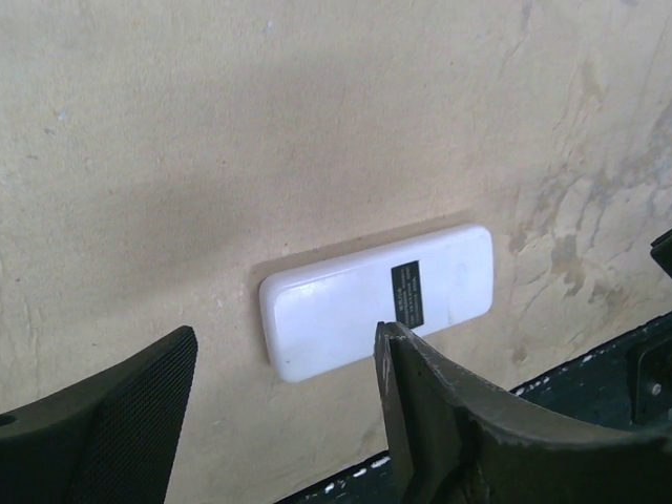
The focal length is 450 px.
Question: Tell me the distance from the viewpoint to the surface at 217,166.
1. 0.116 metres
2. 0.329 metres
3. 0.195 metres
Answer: 3.

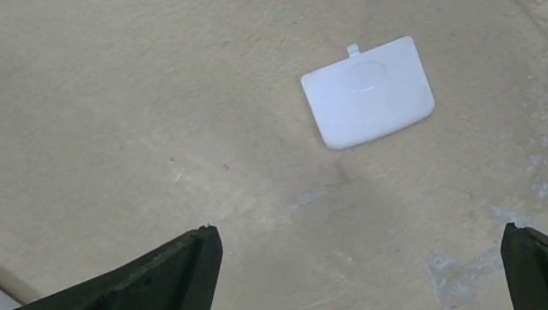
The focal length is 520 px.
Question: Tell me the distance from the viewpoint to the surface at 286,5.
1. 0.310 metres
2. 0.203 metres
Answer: 2.

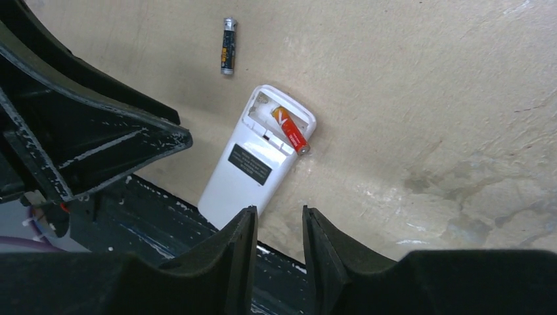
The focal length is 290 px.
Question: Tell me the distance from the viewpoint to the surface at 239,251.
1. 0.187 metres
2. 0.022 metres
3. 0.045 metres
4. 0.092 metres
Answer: 4.

